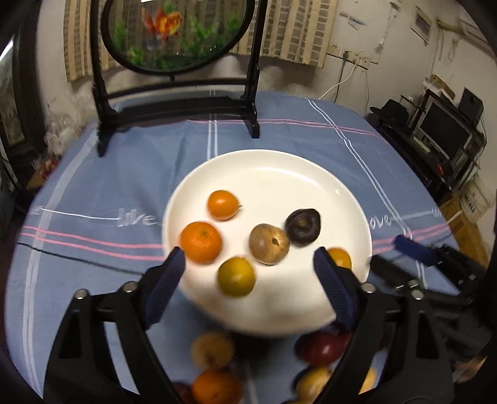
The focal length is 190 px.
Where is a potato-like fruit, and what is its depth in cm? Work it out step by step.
Location: (268, 241)
Opposite edges: (262, 262), (274, 226)
Size in pixels = √((274 − 262)² + (262 − 226)²) = 38 px
Actual size ≈ 4.1 cm
Depth = focal length × actual size / size in pixels = 190 × 4.1 / 38 = 20.5 cm
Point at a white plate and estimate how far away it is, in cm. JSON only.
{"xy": [273, 184], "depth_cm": 28.3}
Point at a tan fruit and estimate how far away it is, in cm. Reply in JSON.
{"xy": [213, 350], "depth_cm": 11.9}
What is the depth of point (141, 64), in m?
0.266
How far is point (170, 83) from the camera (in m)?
0.317
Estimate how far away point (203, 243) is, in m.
0.174
